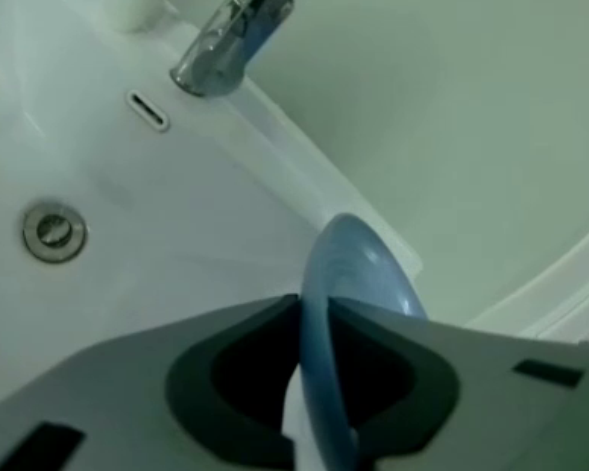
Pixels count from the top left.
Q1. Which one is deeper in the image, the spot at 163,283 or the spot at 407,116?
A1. The spot at 407,116.

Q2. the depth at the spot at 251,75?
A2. 36.0 cm.

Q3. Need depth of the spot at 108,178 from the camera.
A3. 19.5 cm.

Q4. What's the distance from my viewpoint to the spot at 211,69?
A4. 14.6 cm.

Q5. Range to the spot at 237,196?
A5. 24.4 cm.

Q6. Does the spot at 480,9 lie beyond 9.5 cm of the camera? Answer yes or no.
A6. Yes.

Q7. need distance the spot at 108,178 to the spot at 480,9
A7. 66.7 cm.

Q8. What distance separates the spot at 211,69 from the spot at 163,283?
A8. 21.7 cm.

